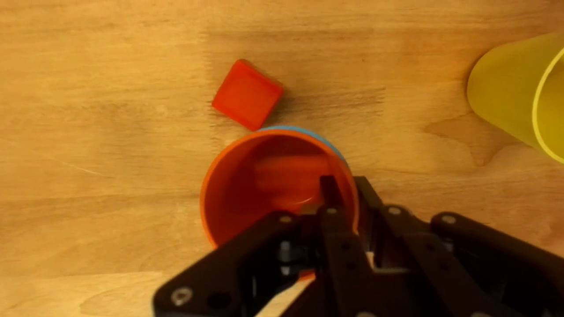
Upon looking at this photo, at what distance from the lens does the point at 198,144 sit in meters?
0.26

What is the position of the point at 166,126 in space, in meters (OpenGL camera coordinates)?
(-0.091, 0.026, -0.253)

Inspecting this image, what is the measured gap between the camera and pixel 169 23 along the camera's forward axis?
230 mm

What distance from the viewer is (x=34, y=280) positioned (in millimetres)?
296

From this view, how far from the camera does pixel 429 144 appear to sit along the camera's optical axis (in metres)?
0.26

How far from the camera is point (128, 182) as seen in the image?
0.878 ft

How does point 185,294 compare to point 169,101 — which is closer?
point 185,294

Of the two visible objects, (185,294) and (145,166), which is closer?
(185,294)

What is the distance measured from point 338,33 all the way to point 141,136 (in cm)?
17.0

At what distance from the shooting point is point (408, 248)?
9.7 centimetres

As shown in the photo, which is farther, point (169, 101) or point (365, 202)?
point (169, 101)

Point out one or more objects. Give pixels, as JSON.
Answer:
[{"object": "orange cup", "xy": [227, 193]}]

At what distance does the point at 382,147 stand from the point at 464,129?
0.07 meters

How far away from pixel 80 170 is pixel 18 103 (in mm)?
65

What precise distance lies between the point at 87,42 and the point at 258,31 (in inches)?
4.84

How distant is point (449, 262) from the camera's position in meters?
0.09

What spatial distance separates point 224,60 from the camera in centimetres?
23.9

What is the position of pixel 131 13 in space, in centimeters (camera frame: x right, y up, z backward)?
(-10.6, 10.3, -22.7)
